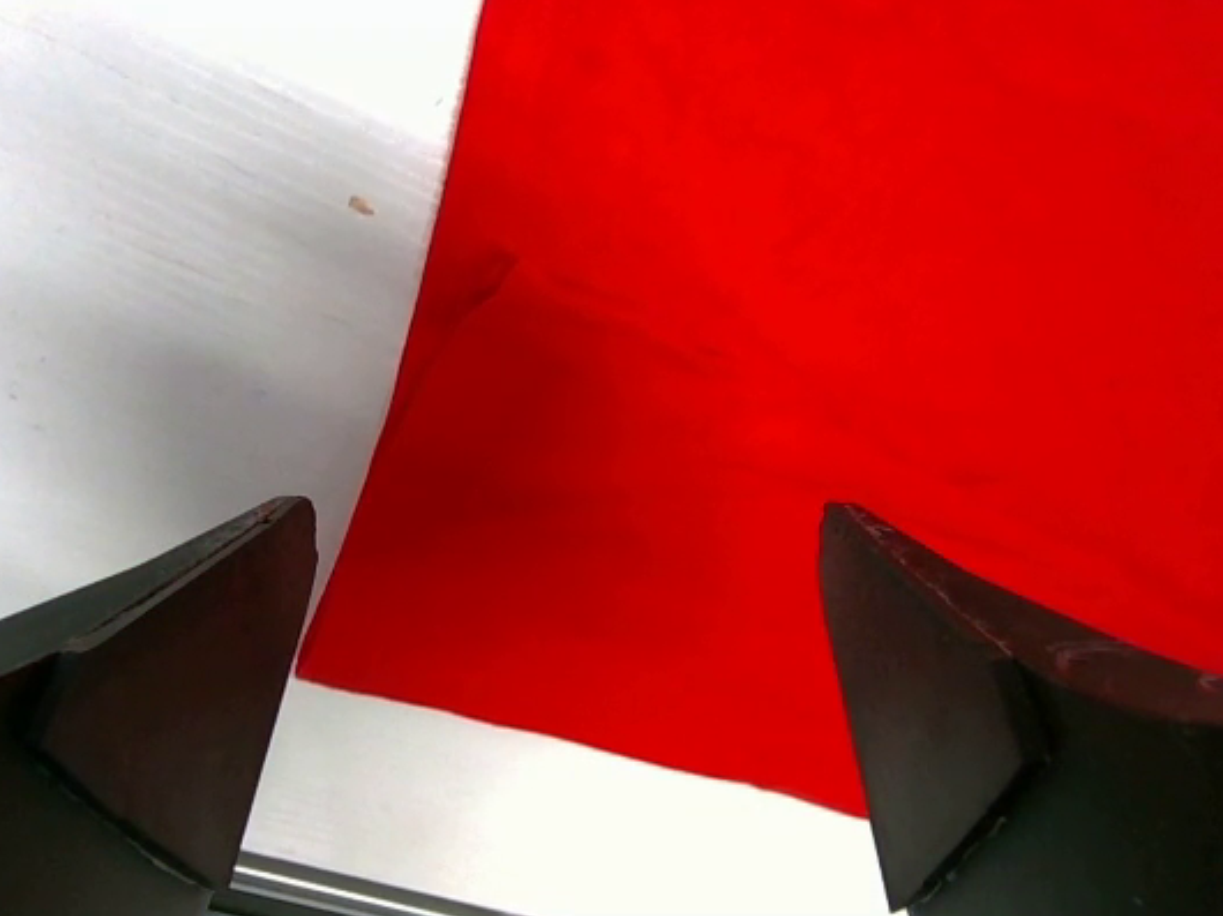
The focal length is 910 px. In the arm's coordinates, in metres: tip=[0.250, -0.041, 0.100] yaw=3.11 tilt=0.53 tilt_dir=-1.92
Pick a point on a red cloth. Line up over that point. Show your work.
Red cloth: pixel (901, 185)
Going straight down, the gripper lands at: (512, 351)
Offset right in the picture ~ 0.100 m
Offset up in the picture ~ 0.039 m
Picture right, in the arm's axes = (cos(yaw), sin(yaw)) = (cos(3.11), sin(3.11)) = (-1.000, 0.032)
Picture up, in the arm's axes = (-sin(yaw), cos(yaw)) = (-0.032, -1.000)
Move = offset right * picture right + offset up * picture up = 0.100 * (-1.000, 0.032) + 0.039 * (-0.032, -1.000) = (-0.101, -0.036) m
Goal = tip + move = (0.250, -0.041) + (-0.101, -0.036) = (0.149, -0.077) m
Length of the move = sqrt((-0.101)**2 + (-0.036)**2) = 0.107 m
Lined up before the move (within 0.02 m)? 0.107 >= 0.02, so no
